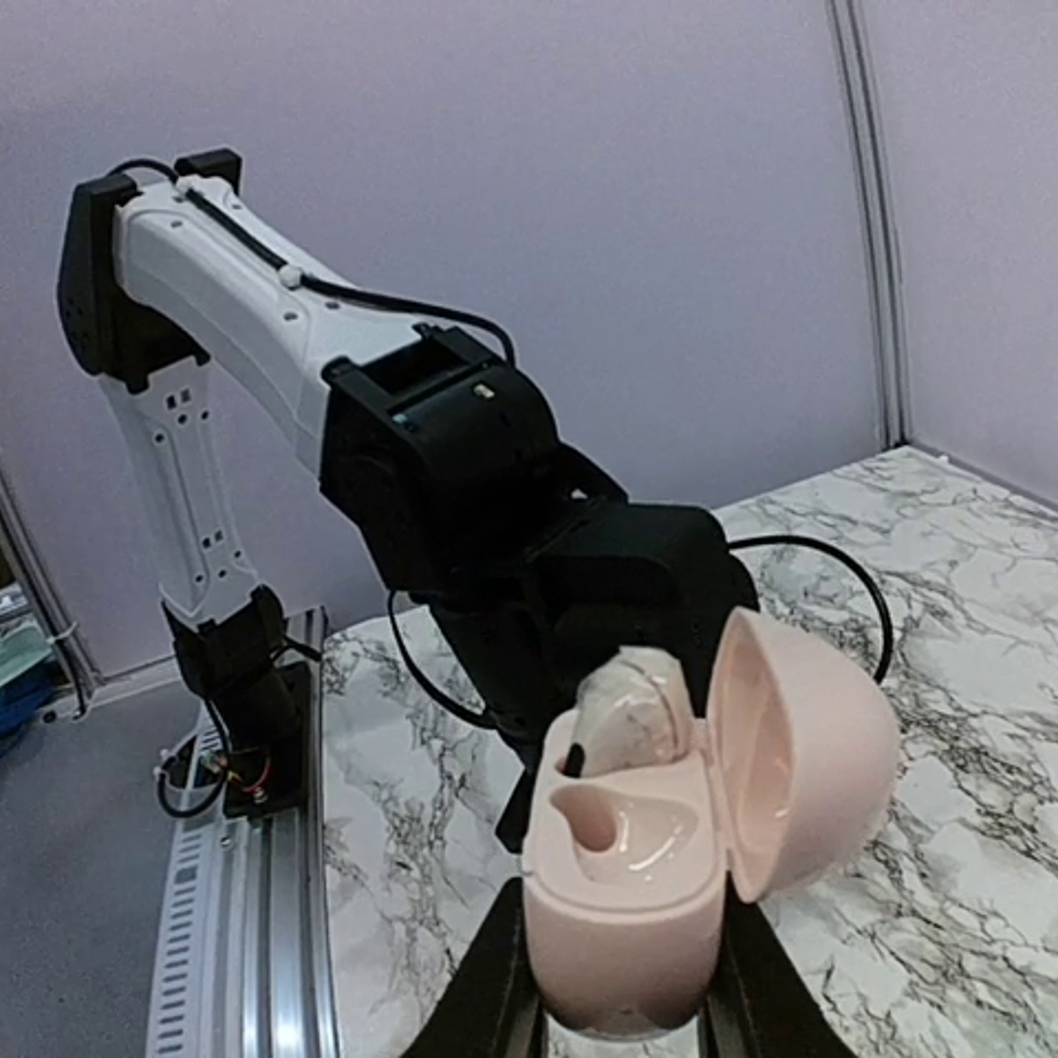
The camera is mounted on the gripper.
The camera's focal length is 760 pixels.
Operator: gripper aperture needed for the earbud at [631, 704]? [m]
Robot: 0.014 metres
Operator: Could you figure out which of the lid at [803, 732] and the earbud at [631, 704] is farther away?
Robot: the earbud
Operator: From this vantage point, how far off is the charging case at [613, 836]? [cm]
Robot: 7.7 centimetres
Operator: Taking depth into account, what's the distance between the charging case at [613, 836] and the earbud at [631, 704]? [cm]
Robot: 1.7 centimetres
